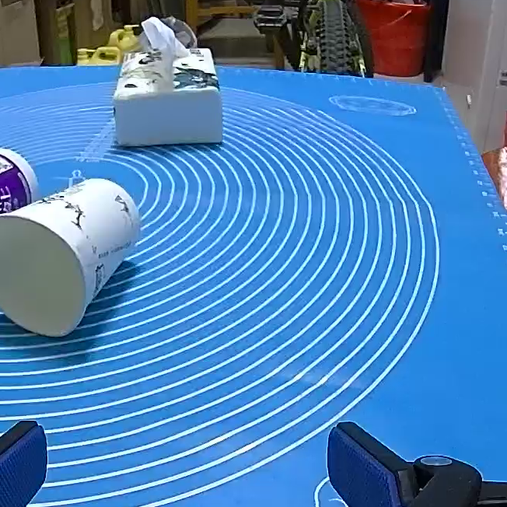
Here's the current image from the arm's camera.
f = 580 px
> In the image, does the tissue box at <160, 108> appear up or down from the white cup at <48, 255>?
Up
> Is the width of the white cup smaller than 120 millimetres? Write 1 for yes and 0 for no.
1
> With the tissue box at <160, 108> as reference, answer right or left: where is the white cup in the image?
Left
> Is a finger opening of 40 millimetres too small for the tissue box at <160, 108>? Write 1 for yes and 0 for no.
1
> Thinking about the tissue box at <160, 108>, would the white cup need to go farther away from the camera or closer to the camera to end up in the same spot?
Farther
